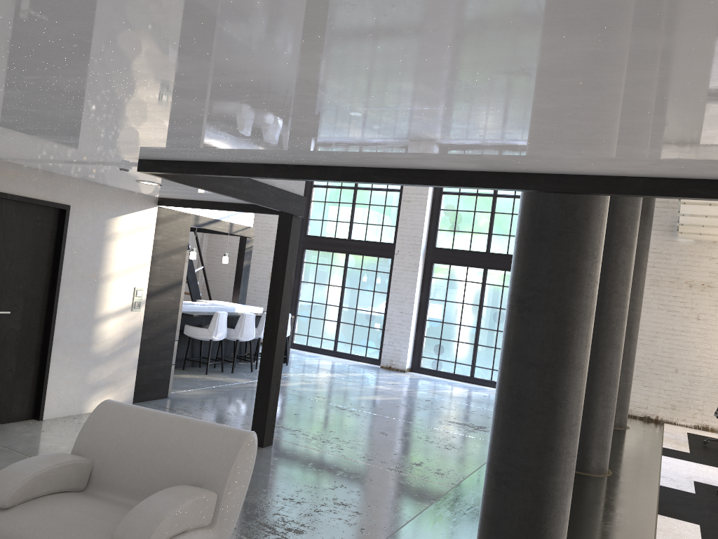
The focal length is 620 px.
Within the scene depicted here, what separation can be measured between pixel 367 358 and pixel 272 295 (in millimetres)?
7174

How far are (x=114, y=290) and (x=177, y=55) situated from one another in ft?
16.2

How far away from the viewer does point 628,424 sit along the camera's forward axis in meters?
9.52

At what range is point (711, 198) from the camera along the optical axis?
2636 mm

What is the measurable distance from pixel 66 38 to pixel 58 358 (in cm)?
468

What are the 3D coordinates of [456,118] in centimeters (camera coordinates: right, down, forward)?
(35, -57, 221)

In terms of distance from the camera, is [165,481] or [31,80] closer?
[31,80]

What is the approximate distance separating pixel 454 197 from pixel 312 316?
3986 mm

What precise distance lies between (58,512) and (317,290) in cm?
1066

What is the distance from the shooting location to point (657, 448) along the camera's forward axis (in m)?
8.09

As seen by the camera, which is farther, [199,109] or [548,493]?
[548,493]

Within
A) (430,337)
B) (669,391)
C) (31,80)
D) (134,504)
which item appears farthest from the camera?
(430,337)

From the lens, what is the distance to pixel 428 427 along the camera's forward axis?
756 centimetres

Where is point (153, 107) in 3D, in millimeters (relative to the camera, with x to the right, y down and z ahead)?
(-871, -728, 2633)

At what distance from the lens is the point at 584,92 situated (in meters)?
1.79

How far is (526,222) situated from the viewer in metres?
3.78

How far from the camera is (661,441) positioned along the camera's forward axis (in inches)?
336

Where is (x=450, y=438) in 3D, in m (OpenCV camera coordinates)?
(1.05, 1.83, 7.16)

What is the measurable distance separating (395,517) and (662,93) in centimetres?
362

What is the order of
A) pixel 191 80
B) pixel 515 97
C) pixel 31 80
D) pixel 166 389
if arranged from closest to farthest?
pixel 515 97 → pixel 191 80 → pixel 31 80 → pixel 166 389

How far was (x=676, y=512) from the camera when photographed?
214 inches

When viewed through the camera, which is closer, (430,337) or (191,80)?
(191,80)

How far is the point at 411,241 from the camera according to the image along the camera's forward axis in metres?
12.3
